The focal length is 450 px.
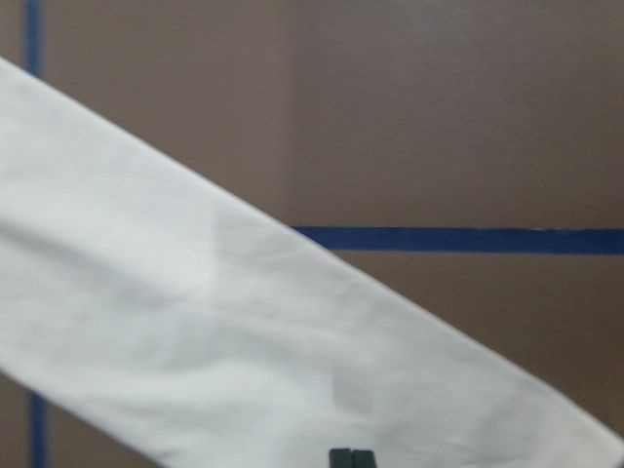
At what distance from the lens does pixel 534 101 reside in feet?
0.588

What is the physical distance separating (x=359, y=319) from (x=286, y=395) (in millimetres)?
46

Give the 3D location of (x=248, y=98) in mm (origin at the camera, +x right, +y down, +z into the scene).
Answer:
(-29, -60, 202)

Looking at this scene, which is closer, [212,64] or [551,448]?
[551,448]

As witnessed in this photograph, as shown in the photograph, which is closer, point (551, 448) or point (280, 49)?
point (551, 448)

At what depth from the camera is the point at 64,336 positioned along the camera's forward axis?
216 mm

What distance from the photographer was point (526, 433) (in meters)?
0.177

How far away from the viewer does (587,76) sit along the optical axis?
0.176 metres

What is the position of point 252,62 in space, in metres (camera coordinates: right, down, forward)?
(-0.027, -0.076, 0.202)

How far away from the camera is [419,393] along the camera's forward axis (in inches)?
7.25

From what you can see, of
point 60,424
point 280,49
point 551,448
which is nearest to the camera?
point 551,448

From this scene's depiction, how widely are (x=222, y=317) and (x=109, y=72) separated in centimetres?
12.8

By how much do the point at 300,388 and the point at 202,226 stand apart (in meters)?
0.083

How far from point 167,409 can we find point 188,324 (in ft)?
0.134

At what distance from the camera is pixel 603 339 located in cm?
17.4

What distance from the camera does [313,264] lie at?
0.638 ft

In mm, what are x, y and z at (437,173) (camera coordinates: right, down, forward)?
(51, -25, 186)

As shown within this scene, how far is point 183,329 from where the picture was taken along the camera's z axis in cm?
20.2

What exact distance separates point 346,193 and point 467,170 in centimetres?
5.0

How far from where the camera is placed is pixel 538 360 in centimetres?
17.9

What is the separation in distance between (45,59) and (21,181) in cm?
6.1

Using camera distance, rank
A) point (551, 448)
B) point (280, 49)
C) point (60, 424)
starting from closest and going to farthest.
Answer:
point (551, 448)
point (280, 49)
point (60, 424)

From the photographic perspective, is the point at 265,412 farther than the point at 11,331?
No
